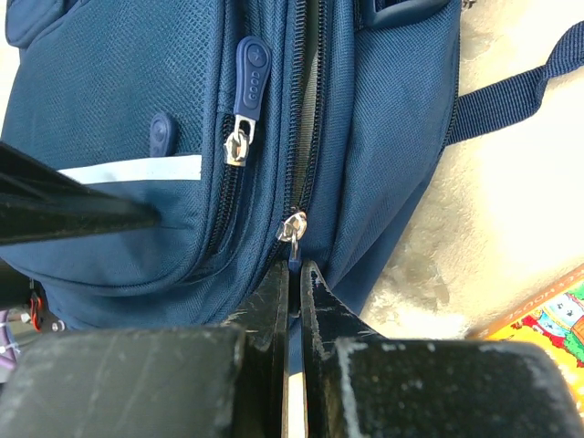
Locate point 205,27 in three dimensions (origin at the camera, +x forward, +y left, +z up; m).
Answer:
(0.125, 0.033, 0.069)

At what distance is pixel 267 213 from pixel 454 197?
0.115m

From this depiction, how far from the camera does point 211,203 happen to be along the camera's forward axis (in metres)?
0.133

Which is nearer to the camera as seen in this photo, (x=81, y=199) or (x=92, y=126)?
(x=81, y=199)

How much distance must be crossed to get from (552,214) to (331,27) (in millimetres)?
138

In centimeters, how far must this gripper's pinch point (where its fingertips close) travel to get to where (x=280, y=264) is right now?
1.6

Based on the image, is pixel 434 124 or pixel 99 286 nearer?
pixel 434 124

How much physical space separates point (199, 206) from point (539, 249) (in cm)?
16.4

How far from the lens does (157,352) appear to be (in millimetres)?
33

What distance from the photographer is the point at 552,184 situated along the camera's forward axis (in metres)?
0.173

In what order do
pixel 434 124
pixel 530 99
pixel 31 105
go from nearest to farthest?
pixel 434 124 < pixel 530 99 < pixel 31 105

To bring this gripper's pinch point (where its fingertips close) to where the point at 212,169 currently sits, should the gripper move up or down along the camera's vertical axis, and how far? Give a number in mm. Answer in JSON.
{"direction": "up", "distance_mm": 38}

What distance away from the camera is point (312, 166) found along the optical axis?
13.4 centimetres

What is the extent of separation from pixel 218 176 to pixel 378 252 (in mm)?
97

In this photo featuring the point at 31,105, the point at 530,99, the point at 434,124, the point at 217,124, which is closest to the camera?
the point at 217,124

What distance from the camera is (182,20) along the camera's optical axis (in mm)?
132

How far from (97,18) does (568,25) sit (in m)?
0.219

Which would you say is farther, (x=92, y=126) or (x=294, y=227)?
(x=92, y=126)

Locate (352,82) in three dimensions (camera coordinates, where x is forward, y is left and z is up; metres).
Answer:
(0.133, -0.020, 0.053)

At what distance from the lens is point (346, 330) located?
7.8cm

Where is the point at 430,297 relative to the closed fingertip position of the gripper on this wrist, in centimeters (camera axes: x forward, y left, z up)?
(5.6, -7.6, -2.4)

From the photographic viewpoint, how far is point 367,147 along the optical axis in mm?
139

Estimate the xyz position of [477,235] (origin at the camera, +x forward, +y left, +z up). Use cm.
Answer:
(19.1, -9.5, -0.6)

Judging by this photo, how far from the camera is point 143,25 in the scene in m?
0.144

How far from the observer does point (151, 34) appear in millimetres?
142

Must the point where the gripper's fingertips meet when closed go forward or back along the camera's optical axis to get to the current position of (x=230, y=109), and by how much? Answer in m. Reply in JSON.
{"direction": "back", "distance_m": 0.023}

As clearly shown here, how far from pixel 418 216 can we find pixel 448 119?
64 millimetres
